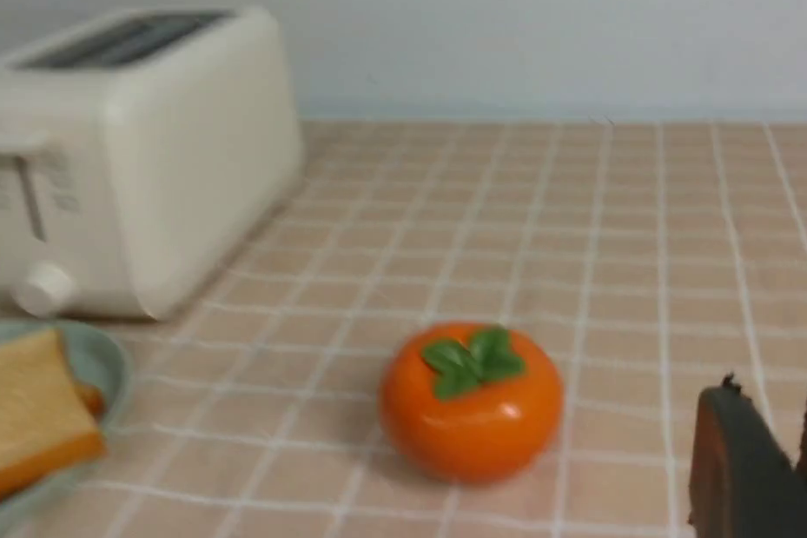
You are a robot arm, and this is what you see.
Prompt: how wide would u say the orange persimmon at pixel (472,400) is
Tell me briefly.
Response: 8.3 cm or so.

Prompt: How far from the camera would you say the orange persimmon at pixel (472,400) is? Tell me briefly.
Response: Looks like 33.6 cm.

